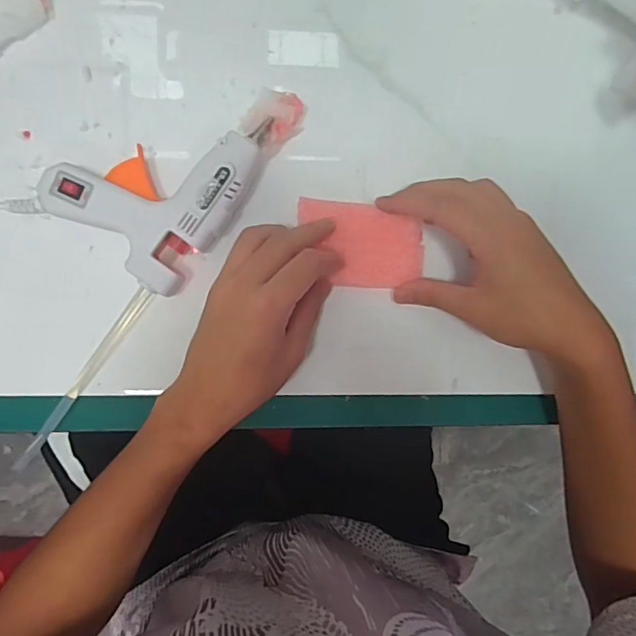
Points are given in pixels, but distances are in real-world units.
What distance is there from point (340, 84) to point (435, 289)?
168mm

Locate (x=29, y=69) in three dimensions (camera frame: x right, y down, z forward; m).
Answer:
(-0.198, -0.168, 0.365)

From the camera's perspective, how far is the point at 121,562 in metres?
0.333

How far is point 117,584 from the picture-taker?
0.342 metres

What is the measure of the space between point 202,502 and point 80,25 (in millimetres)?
436

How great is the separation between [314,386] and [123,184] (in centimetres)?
18.9

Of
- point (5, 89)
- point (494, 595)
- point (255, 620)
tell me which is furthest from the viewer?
point (494, 595)

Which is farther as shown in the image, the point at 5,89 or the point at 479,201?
the point at 5,89

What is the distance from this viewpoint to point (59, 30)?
36.8cm

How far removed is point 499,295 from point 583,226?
0.424ft

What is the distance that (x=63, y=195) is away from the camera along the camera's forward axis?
0.339m

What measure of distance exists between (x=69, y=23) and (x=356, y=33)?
0.200 metres

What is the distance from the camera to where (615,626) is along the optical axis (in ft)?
0.948

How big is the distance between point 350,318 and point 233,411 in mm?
111

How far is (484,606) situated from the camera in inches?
41.58

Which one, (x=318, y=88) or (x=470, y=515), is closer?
(x=318, y=88)

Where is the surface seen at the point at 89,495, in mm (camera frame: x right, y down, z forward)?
(-154, 120, 326)

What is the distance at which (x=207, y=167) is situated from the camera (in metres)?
0.340

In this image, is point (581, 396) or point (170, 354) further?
point (170, 354)

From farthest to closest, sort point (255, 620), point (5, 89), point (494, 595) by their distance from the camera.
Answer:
point (494, 595) → point (5, 89) → point (255, 620)

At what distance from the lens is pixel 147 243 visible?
0.338 m

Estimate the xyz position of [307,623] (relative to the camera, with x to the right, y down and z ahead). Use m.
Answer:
(-0.007, 0.201, 0.308)

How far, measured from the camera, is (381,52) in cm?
38.6
